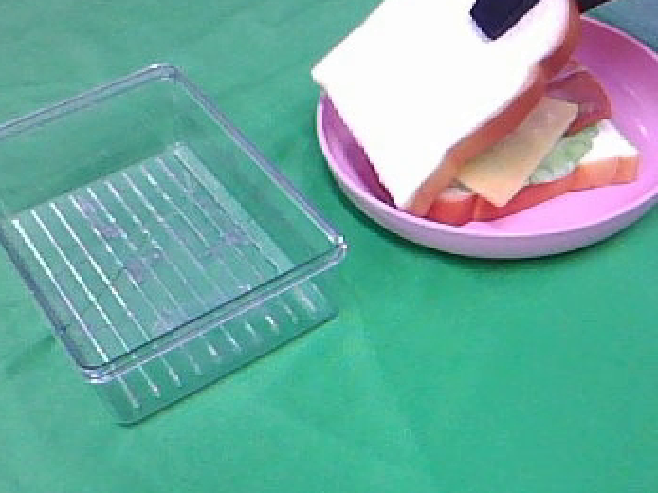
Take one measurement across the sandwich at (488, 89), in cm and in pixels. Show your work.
Real size: about 12.3 cm
Opposite edges: (370, 164), (578, 33)
Size in pixels = sqrt((578 - 370)^2 + (164 - 33)^2) = 246 px
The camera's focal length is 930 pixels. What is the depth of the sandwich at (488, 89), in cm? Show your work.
Distance = focal length * real size / size in pixels = 930 * 12.3 / 246 = 46.5 cm
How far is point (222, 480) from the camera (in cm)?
41.3
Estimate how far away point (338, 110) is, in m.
0.509
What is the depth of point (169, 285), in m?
0.491
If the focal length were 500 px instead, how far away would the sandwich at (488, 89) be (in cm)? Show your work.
Distance = focal length * real size / size in pixels = 500 * 12.3 / 246 = 25.0 cm
